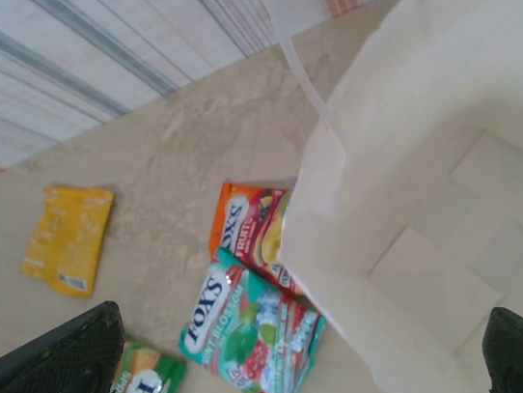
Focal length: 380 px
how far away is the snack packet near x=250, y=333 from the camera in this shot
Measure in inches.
Approximately 15.2 inches.
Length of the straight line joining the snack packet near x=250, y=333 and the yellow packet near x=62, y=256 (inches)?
Just about 12.5 inches.
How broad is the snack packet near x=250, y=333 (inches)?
The snack packet near x=250, y=333: about 5.5 inches.
